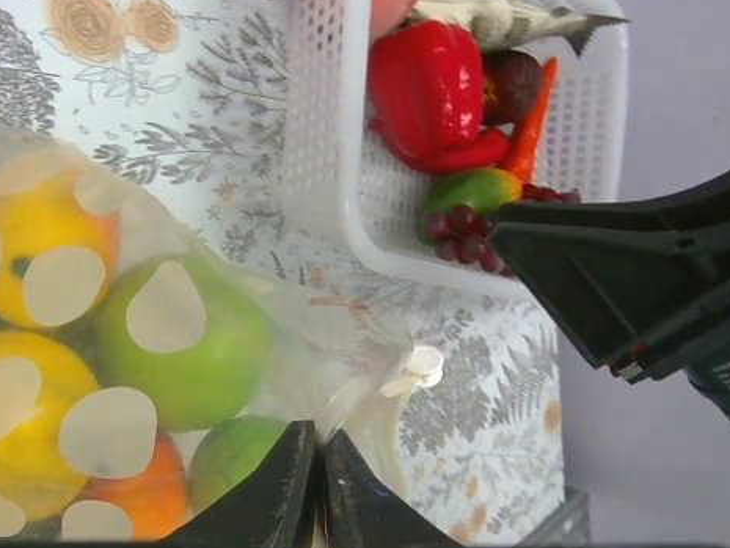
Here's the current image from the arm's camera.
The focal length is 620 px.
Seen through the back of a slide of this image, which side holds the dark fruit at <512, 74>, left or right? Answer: left
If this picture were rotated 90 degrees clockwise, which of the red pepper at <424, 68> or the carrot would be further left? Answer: the carrot
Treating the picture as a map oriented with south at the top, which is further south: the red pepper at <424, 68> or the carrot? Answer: the red pepper
